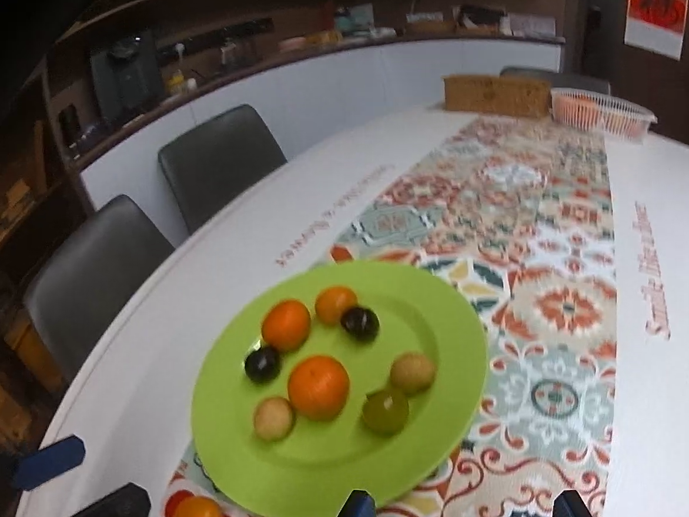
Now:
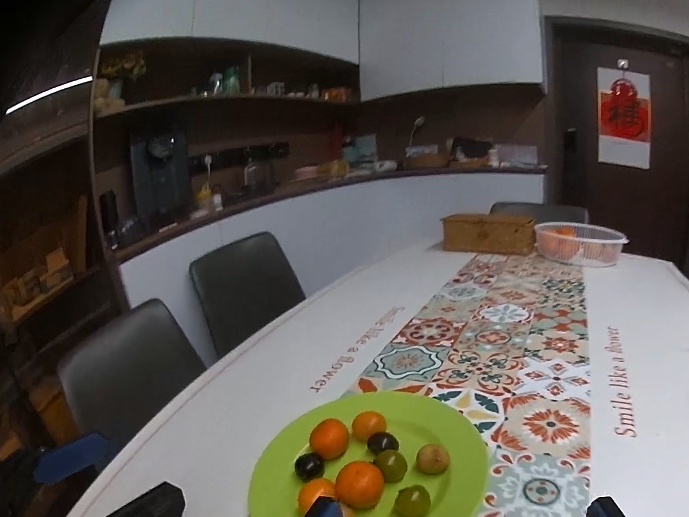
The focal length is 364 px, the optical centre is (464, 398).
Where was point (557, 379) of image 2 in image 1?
[575, 253]
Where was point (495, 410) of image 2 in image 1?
[498, 284]
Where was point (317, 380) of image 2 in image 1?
[284, 251]
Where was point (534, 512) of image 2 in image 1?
[544, 427]
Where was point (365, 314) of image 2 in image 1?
[348, 175]
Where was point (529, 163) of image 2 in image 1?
[546, 34]
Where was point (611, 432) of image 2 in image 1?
[641, 327]
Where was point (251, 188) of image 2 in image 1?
[229, 66]
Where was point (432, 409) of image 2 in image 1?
[419, 286]
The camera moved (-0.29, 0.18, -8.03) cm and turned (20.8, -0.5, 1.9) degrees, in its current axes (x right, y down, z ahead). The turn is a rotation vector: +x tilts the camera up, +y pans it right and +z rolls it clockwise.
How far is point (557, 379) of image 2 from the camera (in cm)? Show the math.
Same point in image 1: (575, 253)
Lens distortion: too large to triangulate
Depth ~ 44.3 cm
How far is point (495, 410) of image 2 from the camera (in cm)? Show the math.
Same point in image 1: (498, 284)
Lens distortion: small
With the camera's turn undone = (498, 284) rotated by (-20.8, 0.5, -1.9) degrees = (498, 419)
Parallax in y = 419 - 410 = 9 px, too small to triangulate
Depth ~ 39.8 cm
